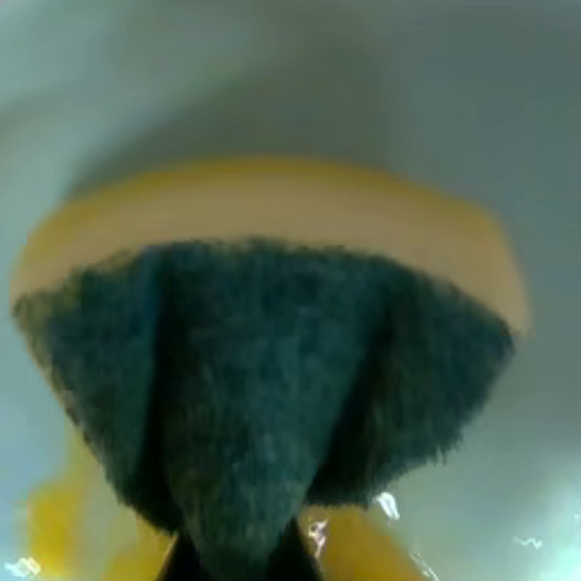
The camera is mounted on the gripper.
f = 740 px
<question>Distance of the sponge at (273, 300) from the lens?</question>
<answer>About 9.2 cm</answer>
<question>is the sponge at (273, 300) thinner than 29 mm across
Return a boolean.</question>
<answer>False</answer>
